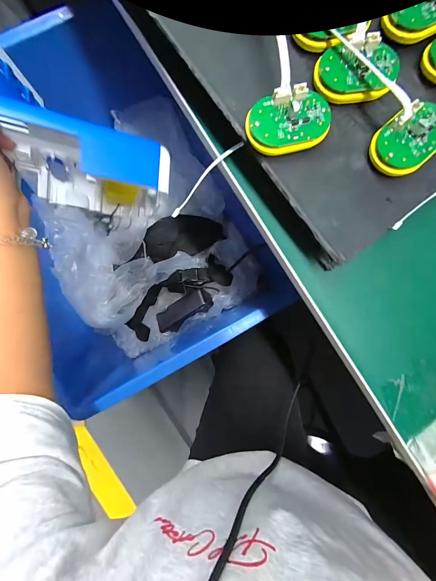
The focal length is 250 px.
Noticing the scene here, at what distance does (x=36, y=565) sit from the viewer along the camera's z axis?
0.455 ft

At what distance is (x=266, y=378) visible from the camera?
0.467 meters

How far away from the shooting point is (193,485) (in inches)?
9.95

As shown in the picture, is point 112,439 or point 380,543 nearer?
point 380,543

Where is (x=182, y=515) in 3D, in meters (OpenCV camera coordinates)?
(-0.029, 0.188, 0.209)

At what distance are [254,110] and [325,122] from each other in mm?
46

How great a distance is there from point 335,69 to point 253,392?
45.4 centimetres

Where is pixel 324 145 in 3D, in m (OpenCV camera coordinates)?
(0.074, -0.100, 0.172)

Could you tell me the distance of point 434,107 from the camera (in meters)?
0.167

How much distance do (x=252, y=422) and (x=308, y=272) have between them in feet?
1.164

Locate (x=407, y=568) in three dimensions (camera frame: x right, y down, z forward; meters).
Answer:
(0.147, 0.216, 0.194)

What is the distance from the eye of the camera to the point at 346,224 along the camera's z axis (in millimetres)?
176

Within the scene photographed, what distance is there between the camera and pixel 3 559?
0.443ft

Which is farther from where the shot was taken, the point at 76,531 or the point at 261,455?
the point at 261,455

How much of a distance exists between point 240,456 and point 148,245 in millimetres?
469

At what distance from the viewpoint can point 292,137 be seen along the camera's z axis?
15.9 centimetres

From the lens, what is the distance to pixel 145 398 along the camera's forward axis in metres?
0.908

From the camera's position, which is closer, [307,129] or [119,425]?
[307,129]

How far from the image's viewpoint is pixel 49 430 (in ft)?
0.683

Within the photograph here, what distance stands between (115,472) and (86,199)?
37.71 inches

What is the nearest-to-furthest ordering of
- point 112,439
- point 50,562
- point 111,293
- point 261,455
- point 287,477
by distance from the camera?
point 50,562 < point 287,477 < point 261,455 < point 111,293 < point 112,439

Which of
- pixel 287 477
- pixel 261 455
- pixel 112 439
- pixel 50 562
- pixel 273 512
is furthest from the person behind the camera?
pixel 112 439

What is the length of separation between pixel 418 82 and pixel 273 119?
120 mm
